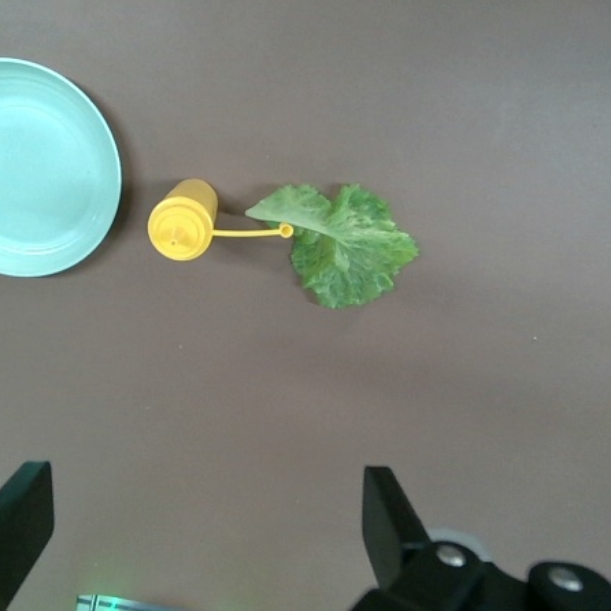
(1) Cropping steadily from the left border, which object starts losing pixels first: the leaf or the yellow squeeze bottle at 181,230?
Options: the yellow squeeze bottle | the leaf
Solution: the yellow squeeze bottle
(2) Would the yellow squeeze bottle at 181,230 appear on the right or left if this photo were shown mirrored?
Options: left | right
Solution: right
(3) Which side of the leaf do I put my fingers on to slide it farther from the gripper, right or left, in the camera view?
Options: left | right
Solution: left
